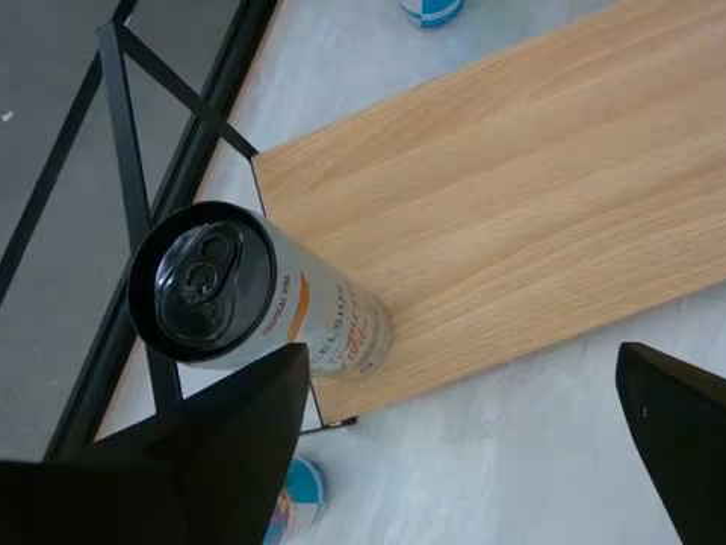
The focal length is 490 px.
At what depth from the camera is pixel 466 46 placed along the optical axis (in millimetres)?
387

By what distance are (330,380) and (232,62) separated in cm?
29.5

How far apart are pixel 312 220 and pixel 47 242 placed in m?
1.482

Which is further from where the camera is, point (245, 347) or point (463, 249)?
point (463, 249)

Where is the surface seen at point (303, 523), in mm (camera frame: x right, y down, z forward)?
(-37, 159, 312)

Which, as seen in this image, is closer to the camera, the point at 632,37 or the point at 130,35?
the point at 130,35

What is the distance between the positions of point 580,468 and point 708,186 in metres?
0.189

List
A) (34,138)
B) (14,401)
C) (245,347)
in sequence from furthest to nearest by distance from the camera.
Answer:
1. (34,138)
2. (14,401)
3. (245,347)

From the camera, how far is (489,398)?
322 mm

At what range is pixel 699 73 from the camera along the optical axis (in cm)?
28.5

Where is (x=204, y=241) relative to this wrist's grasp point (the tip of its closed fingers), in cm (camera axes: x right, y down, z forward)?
(-7.4, -3.1, 6.5)

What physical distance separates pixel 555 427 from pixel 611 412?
0.121ft

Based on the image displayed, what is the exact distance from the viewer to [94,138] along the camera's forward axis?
156.6cm

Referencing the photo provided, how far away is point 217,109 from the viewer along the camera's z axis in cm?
43.4

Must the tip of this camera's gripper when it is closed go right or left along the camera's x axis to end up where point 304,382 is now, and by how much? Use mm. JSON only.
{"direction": "left", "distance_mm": 33}

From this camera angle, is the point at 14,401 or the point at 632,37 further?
the point at 14,401

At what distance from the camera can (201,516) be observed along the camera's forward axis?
2.66 inches

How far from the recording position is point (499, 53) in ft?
1.068

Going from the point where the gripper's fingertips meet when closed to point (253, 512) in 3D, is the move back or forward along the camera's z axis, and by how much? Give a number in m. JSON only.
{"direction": "back", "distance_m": 0.025}

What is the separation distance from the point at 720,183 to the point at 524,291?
0.132 meters

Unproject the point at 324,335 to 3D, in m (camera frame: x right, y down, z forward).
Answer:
(-0.015, 0.026, 0.202)

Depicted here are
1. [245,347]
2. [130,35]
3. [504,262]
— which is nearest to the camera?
[245,347]

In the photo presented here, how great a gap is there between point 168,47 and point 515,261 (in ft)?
4.959

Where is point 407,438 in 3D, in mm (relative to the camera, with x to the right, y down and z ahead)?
(31, 114, 333)

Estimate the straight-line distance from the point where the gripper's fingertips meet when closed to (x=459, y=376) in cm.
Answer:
18.8

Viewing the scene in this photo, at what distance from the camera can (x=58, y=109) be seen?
5.378 ft

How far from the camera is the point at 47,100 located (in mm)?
1659
